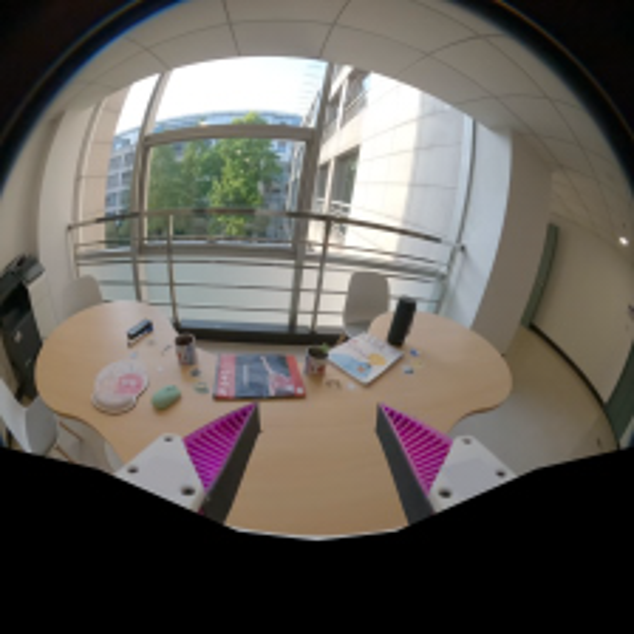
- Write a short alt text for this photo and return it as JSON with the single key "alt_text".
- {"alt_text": "Fisheye view of a gripper above a wooden table with cups, magazines and small objects, beside a large window."}
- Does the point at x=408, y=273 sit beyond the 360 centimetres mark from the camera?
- no
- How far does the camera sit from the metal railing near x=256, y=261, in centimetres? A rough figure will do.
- The camera sees the metal railing near x=256, y=261 at a depth of 199 centimetres.
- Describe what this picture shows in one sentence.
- A fisheye view over a two-fingered gripper shows a curved wooden table scattered with magazines, cups and small items, in front of a big window looking out on trees and buildings.
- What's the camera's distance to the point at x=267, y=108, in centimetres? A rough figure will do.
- In this image, the depth of the point at x=267, y=108 is roughly 145 centimetres.
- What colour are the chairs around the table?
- White or pale grey
